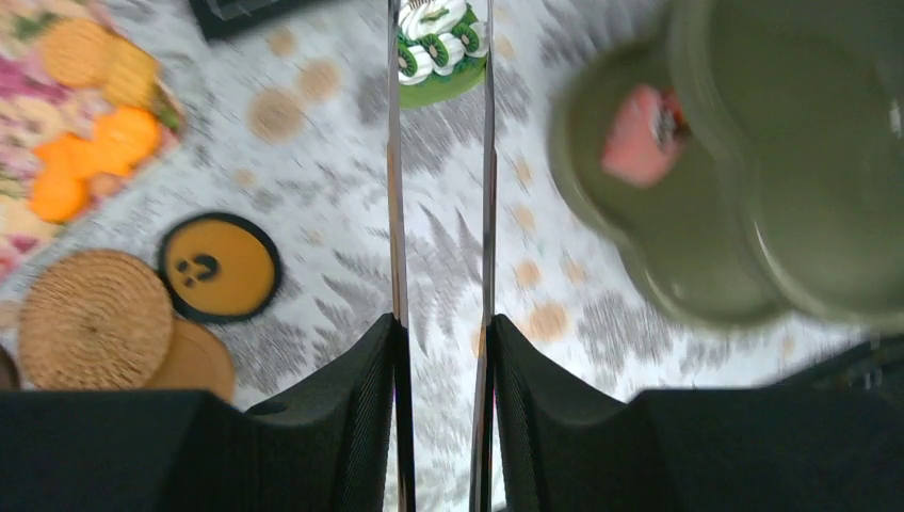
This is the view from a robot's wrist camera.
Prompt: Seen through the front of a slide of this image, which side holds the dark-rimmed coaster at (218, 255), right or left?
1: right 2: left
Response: 2

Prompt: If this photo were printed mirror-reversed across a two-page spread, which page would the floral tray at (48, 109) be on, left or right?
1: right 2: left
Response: 1

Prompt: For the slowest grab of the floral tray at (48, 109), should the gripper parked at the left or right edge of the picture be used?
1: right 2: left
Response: 1

